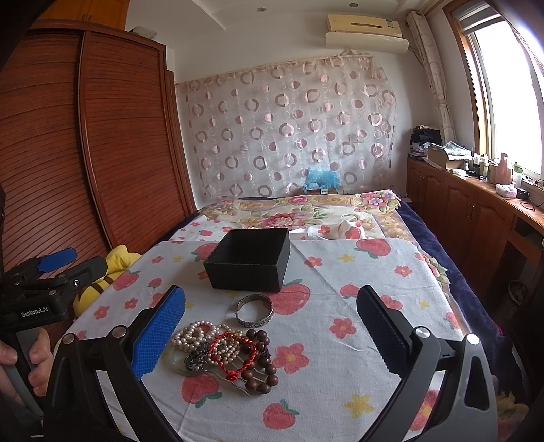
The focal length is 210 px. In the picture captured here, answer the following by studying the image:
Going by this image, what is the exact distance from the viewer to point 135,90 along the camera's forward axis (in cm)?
83.1

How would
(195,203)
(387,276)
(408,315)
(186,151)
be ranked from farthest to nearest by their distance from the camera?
1. (195,203)
2. (186,151)
3. (387,276)
4. (408,315)

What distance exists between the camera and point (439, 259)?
68.8 centimetres

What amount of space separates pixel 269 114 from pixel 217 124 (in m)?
0.582

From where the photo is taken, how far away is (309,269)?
376mm

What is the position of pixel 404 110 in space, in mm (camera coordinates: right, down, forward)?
(1398, -1246, 1600)

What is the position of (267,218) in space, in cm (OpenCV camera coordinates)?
(-2.5, -6.9, 135.2)

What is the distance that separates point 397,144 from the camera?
5.830ft

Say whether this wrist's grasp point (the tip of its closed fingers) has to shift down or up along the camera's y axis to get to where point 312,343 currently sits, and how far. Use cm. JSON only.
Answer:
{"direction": "down", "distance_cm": 10.9}

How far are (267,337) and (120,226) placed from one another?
991mm

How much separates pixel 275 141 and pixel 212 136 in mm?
714

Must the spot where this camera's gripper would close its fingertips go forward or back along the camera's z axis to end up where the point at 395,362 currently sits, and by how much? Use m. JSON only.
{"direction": "back", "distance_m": 0.071}

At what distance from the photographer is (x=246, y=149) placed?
6.936ft

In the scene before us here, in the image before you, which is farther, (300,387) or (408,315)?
(408,315)

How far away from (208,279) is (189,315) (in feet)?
0.307

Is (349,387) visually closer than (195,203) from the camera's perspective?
Yes

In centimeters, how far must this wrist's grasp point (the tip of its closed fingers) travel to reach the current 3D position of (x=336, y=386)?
15.8

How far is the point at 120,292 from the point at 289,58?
91.54 inches

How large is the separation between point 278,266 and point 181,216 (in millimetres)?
1289

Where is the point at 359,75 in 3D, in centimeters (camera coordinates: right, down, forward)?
(88.5, -154.7, 153.8)

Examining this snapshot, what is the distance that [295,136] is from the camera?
1.987 m

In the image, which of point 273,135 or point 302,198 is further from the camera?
point 273,135

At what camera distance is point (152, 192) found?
110.7 cm

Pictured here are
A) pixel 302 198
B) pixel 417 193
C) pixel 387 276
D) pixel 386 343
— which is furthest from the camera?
pixel 417 193

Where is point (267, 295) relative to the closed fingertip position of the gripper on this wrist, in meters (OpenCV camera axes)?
(-0.007, 0.071, 0.200)

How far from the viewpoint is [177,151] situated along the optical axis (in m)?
1.338

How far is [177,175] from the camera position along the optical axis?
4.457 ft
